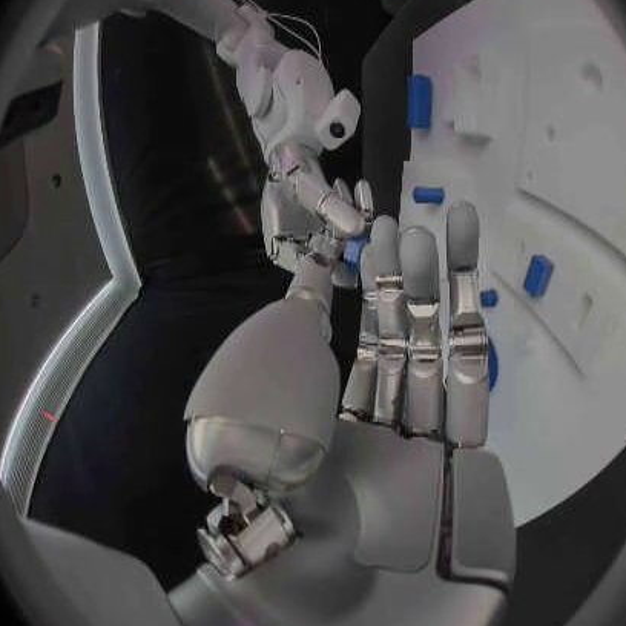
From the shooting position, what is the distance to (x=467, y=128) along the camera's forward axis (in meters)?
0.128

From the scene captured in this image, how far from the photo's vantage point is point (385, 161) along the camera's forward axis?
43.8cm

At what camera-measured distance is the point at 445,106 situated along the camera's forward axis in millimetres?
166

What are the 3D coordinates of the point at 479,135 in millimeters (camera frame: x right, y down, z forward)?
(149, -129, 120)

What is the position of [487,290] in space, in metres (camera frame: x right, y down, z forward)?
(0.171, -0.016, 0.157)

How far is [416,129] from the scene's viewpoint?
0.250 meters

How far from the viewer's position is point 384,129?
0.407 meters

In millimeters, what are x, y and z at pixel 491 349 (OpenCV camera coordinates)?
(181, 32, 160)

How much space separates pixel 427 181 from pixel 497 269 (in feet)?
0.490

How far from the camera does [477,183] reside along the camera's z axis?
152 millimetres

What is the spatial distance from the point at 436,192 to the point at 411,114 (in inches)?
3.93

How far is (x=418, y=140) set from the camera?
0.253m

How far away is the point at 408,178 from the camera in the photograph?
0.287m

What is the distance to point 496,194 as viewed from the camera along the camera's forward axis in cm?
13.1
